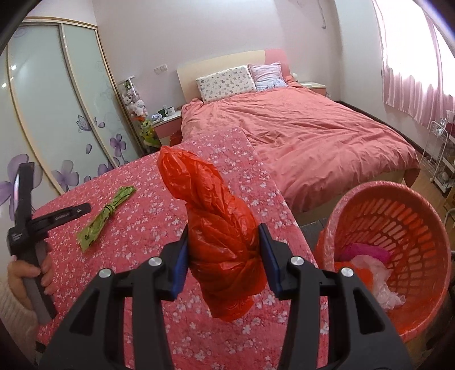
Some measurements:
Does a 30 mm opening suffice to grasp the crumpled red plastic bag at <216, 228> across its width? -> No
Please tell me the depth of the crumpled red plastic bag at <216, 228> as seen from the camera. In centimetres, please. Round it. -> The crumpled red plastic bag at <216, 228> sits about 10 cm away.
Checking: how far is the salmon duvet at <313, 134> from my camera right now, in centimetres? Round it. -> I'd say 87 cm.
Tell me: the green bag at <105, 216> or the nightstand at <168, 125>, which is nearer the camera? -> The green bag, by the look of it.
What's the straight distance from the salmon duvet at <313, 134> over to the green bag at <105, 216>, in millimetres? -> They're about 1005 mm apart.
